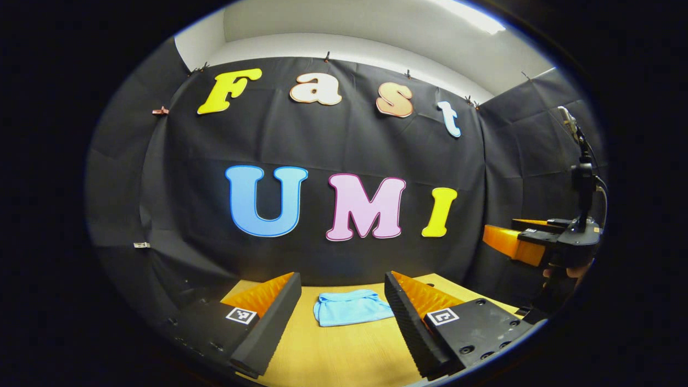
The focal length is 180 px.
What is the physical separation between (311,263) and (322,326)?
326mm

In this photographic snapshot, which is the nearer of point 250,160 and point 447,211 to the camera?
point 250,160

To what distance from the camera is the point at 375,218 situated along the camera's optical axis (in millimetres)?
743

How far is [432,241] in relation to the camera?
0.82 metres

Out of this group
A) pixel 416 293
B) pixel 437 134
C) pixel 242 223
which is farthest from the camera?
pixel 437 134

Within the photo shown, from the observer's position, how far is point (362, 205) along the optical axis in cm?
72.5

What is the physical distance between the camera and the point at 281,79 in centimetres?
62.5

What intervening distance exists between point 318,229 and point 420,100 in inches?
36.02

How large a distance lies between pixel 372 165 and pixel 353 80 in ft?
1.71

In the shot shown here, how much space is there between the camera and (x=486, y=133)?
2.725ft

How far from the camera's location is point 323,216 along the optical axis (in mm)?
688

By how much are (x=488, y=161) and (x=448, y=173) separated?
1.278ft

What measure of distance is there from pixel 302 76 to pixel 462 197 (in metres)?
1.10

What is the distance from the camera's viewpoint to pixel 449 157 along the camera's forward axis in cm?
81.1

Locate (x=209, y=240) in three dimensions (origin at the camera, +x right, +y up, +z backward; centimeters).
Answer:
(-58.5, -22.5, -57.8)

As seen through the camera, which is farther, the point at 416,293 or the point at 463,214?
the point at 463,214

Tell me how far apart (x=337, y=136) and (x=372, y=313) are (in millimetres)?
815

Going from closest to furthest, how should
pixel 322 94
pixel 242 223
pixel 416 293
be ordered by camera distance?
pixel 416 293
pixel 242 223
pixel 322 94

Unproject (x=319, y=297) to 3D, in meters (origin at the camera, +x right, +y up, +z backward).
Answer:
(-0.108, -0.505, -0.638)

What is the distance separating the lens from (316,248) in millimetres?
695

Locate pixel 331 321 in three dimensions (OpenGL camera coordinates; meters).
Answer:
(-0.047, -0.512, -0.466)

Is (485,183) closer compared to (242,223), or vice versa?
(242,223)

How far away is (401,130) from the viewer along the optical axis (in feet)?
2.52
